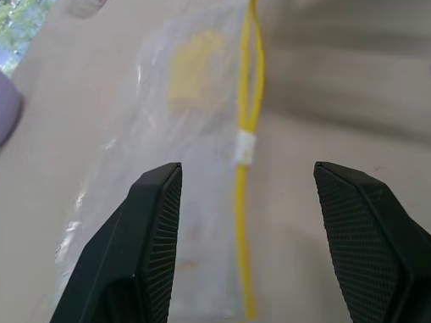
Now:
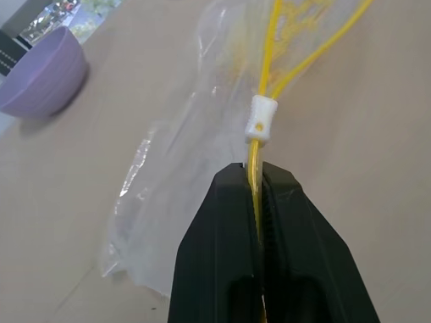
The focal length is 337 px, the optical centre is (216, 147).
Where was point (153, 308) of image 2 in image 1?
hidden
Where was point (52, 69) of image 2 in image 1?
out of view
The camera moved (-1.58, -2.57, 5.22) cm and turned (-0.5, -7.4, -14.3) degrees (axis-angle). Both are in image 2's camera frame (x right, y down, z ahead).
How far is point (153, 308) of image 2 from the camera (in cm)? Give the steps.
Same point in image 1: hidden, so can't triangulate
Depth by eye ≈ 15.8 cm
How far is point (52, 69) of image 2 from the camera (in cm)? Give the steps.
Same point in image 1: out of view, so can't triangulate
Depth by eye ≈ 33.1 cm
